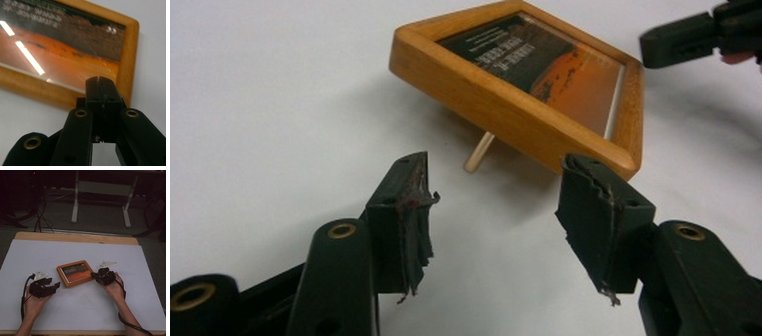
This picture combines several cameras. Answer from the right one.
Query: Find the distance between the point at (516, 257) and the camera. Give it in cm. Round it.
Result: Looks like 15cm.
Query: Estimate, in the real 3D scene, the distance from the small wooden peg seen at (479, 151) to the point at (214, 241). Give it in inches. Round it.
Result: Around 5in, point to point.
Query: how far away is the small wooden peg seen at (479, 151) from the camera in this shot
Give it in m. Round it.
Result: I'd estimate 0.17m.
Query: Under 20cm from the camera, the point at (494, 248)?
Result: Yes.
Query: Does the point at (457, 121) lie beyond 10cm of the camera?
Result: Yes.
